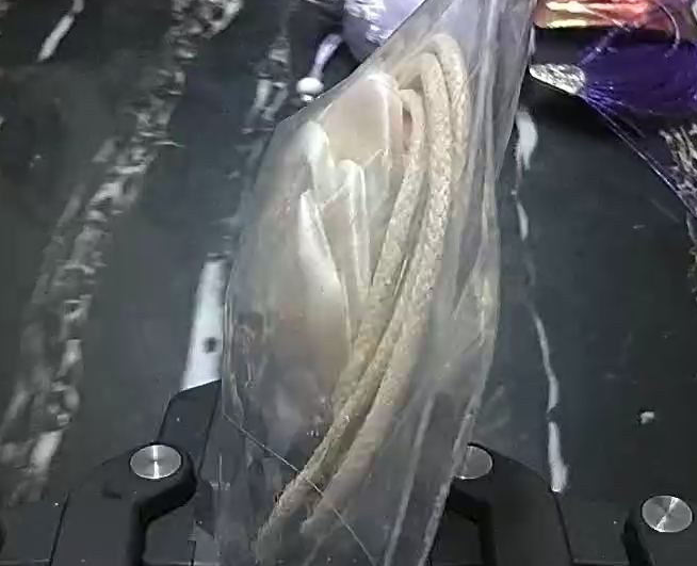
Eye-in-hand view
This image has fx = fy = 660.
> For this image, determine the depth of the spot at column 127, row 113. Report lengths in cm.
approx. 20.8 centimetres
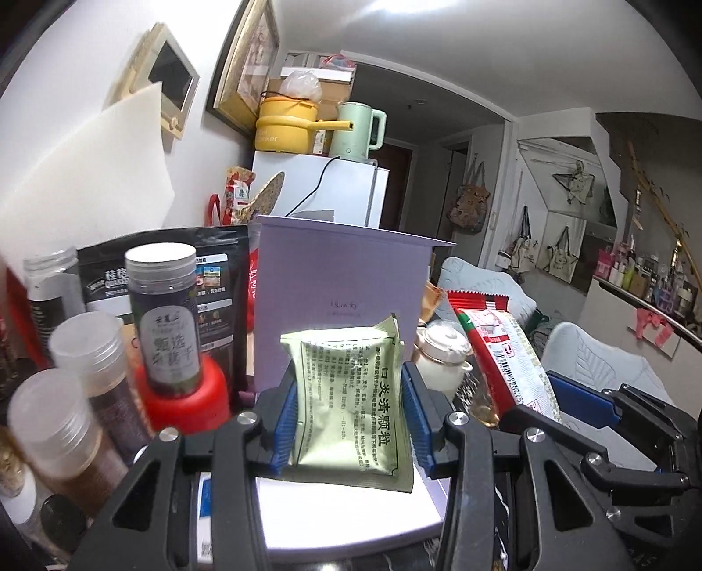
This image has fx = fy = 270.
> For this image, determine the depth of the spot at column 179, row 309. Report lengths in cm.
approx. 16.4 centimetres
